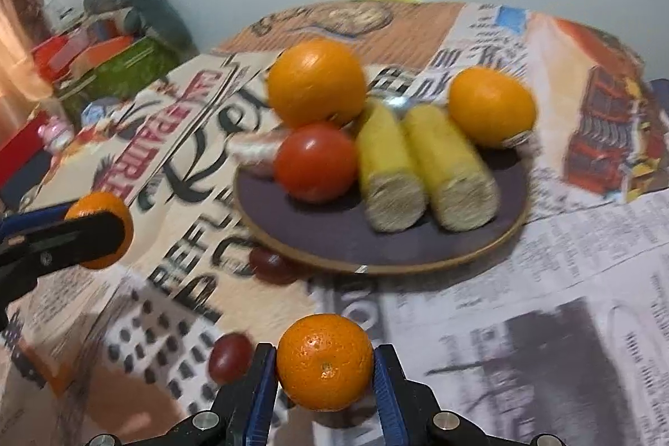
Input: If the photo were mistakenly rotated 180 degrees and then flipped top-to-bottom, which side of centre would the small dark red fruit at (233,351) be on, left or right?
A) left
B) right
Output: B)
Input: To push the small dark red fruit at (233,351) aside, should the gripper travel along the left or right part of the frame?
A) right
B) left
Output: B)
